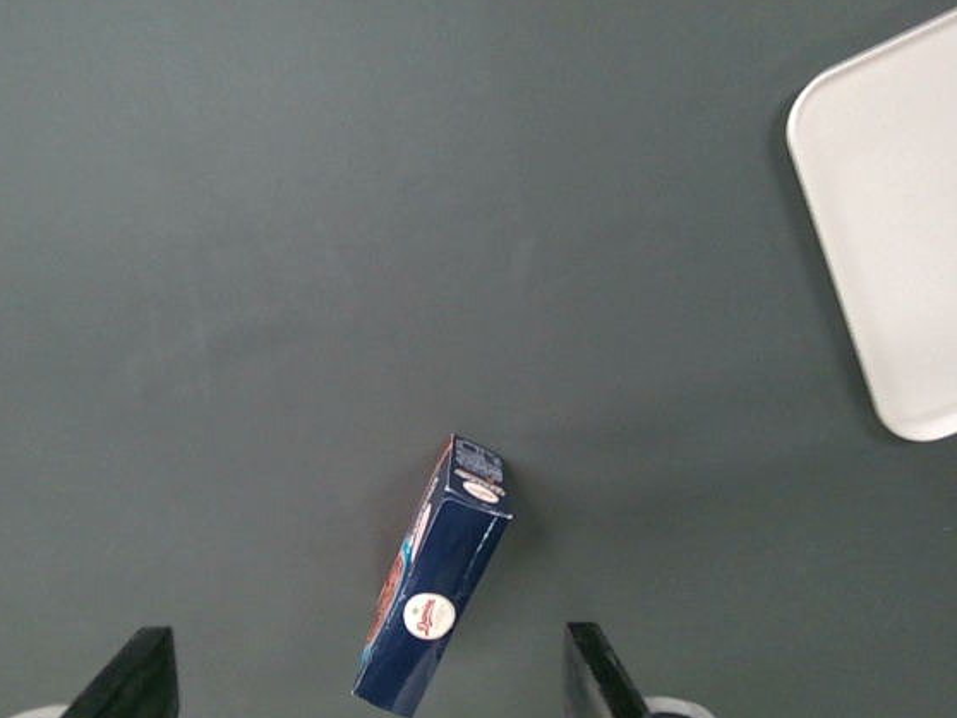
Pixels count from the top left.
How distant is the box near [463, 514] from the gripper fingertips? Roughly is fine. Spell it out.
twenty-two centimetres
